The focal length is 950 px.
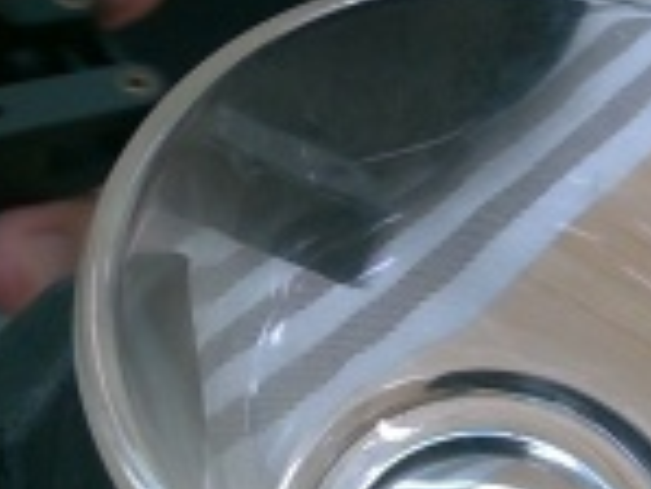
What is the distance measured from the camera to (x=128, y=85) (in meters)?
0.161

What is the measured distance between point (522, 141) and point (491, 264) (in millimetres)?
20

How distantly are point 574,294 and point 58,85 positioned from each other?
0.088 metres

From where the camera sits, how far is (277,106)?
9.5 centimetres

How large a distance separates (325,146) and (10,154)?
0.067 m

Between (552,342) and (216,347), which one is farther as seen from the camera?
(552,342)

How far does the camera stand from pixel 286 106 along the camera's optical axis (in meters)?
0.096

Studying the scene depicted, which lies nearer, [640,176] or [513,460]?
[640,176]

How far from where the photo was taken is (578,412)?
133 mm

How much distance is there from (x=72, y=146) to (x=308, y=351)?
57mm

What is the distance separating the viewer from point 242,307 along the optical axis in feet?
0.345

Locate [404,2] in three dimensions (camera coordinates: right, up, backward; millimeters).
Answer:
(8, 25, -96)

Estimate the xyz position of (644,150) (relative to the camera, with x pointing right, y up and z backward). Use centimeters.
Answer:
(3.8, 1.1, -10.8)

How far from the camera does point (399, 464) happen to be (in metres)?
0.138

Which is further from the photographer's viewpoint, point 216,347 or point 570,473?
point 570,473

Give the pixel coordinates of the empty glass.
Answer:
[543, 364]

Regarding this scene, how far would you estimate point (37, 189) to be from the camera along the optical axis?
0.507ft

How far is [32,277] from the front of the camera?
0.150 meters
